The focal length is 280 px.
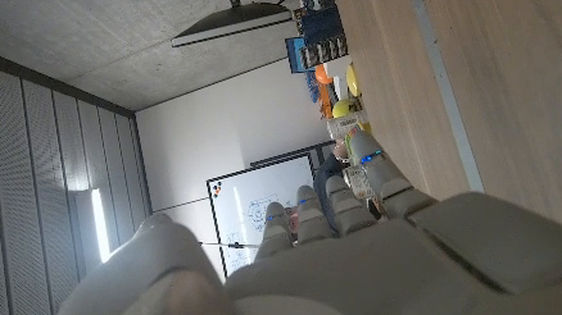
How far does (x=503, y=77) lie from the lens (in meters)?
0.183

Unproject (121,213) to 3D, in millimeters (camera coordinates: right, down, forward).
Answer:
(-1205, 386, 1966)

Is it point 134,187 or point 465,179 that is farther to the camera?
point 134,187

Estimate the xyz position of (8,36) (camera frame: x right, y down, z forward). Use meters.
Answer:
(-1.249, -0.514, 1.142)

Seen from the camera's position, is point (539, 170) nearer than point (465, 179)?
Yes

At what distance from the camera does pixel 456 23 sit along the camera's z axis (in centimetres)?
20.9

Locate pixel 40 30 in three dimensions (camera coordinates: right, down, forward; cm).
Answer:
(-111.4, -54.6, 117.8)

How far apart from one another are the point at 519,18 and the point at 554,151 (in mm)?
63

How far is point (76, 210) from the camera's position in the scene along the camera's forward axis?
62.65 inches

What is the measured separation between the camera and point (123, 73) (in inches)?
67.44

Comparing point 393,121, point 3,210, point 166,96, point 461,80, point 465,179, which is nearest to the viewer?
point 461,80

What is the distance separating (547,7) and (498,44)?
3.3 centimetres

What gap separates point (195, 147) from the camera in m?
2.384

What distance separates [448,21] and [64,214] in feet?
6.411

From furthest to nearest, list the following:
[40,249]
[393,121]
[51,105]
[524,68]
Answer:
[51,105] → [40,249] → [393,121] → [524,68]

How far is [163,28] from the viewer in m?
1.467

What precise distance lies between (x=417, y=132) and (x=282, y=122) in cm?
204.1

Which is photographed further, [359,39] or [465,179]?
[359,39]

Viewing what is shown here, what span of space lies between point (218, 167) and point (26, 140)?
1.319 metres

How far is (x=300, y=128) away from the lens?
2.324 metres

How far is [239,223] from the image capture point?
6.637 feet

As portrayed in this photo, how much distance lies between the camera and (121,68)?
165.2 centimetres

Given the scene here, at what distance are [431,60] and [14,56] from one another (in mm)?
1810
